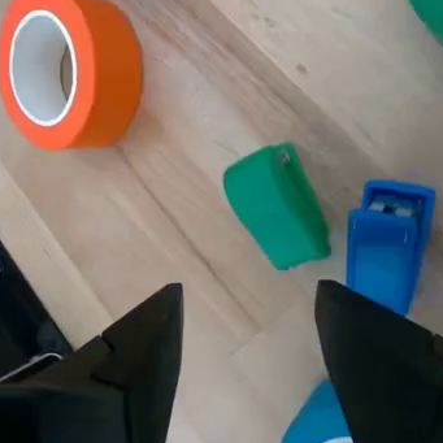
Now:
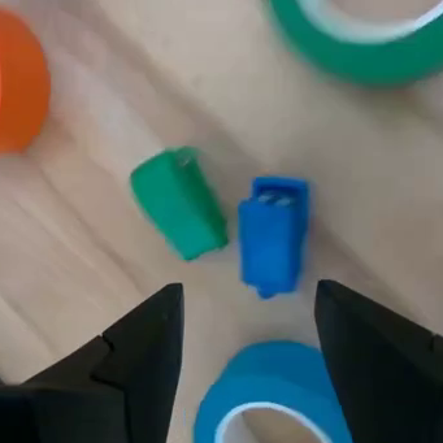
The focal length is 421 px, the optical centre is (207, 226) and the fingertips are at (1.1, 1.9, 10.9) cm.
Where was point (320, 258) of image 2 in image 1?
out of view
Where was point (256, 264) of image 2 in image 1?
[363, 280]
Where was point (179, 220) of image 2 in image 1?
[273, 224]
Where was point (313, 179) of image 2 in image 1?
[440, 187]
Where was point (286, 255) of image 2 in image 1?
[401, 272]
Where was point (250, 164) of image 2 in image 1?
[361, 165]
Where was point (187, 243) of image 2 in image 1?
[281, 250]
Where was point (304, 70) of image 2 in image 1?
[430, 56]
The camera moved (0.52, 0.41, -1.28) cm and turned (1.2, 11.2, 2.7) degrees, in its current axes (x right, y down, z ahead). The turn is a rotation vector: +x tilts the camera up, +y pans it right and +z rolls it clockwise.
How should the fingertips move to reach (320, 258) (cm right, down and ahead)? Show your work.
Same point in image 1: out of view, so can't triangulate
Estimated depth ≈ 14.5 cm
Right of the camera = (x − centre x) × depth ÷ focal length = (320 − 207) × 14.5 ÷ 421 = 3.9 cm
Down from the camera = (y − centre y) × depth ÷ focal length = (258 − 226) × 14.5 ÷ 421 = 1.1 cm
Offset = (right, down, depth) − fingertips = (3.9, 1.1, 14.5) − (1.1, 1.9, 10.9) = (2.8, -0.8, 3.6) cm
Would closing now pinch that exact spot? no
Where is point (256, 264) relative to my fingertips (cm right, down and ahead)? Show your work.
Same point in image 1: (363, 280)
Lens distortion: small, but the parallax is too slight for a reliable depth
Estimated depth ≈ 13.6 cm
Right of the camera = (x − centre x) × depth ÷ focal length = (256 − 207) × 13.6 ÷ 421 = 1.6 cm
Down from the camera = (y − centre y) × depth ÷ focal length = (264 − 226) × 13.6 ÷ 421 = 1.2 cm
Offset = (right, down, depth) − fingertips = (1.6, 1.2, 13.6) − (1.1, 1.9, 10.9) = (0.5, -0.7, 2.7) cm
Would closing now pinch that exact spot? no
